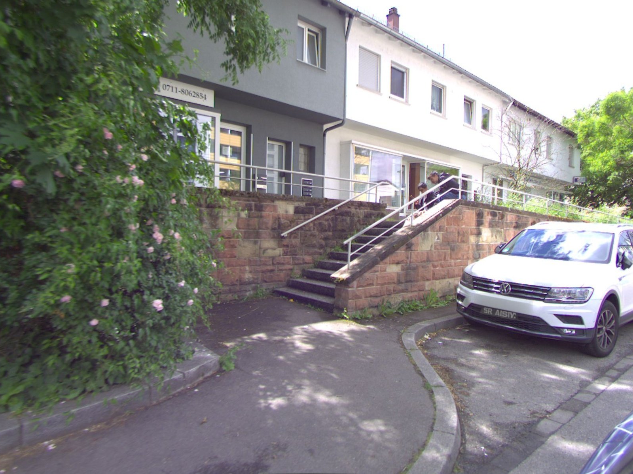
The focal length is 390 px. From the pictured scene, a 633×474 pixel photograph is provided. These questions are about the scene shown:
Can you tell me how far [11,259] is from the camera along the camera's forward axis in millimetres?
2638

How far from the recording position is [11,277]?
2426 millimetres

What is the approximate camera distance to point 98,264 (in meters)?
2.58

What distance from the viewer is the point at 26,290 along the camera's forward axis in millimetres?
2494

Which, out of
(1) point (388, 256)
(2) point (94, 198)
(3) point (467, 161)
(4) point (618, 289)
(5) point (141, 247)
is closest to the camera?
(2) point (94, 198)

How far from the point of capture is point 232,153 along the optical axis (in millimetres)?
12138

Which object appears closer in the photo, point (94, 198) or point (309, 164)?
point (94, 198)

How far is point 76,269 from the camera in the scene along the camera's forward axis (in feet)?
8.01

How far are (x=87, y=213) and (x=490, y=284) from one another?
490 centimetres

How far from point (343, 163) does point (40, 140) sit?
451 inches

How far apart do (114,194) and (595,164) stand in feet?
87.1

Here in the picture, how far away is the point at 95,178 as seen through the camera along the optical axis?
258cm

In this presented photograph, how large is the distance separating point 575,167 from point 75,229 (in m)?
31.9

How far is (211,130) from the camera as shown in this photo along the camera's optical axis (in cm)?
412

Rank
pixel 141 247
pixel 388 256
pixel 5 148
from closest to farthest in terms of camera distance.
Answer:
pixel 5 148, pixel 141 247, pixel 388 256

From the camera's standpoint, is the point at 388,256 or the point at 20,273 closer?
the point at 20,273

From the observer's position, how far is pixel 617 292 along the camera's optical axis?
5.07 meters

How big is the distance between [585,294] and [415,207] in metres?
2.77

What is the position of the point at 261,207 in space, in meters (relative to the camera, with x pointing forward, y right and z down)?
(6.95, -0.98, -0.50)

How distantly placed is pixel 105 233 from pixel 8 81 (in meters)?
1.00

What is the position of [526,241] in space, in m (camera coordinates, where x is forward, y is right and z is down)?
(7.13, 3.79, 0.08)

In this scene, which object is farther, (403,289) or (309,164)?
(309,164)

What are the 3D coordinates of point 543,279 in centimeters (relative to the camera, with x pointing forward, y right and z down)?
(485, 279, 50)
